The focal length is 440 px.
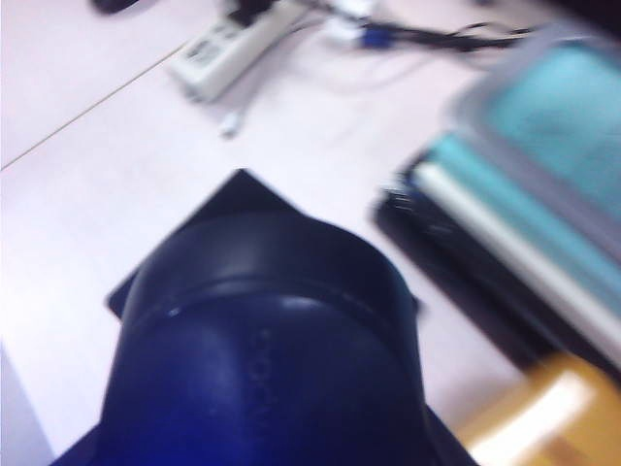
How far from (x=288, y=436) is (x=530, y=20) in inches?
20.79

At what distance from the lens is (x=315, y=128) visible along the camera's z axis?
1.493ft

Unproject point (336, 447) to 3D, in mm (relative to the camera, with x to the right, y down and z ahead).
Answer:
(3, 35, 72)

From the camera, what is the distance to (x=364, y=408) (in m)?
0.07

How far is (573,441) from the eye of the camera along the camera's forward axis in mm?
194

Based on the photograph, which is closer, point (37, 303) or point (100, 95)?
point (37, 303)

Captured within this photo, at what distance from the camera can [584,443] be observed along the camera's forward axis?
193mm

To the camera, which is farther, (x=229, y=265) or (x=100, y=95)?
(x=100, y=95)

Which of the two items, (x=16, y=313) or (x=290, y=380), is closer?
(x=290, y=380)

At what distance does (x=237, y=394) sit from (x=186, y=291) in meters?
0.02

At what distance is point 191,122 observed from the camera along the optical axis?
1.574 ft

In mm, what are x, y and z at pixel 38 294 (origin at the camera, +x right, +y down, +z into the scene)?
(-263, 60, 420)

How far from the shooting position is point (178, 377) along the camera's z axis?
0.228ft

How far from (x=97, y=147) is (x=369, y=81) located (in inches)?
11.91

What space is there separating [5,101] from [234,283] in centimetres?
60.7

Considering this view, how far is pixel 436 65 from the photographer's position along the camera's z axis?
468 millimetres

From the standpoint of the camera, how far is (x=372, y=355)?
7.5 centimetres
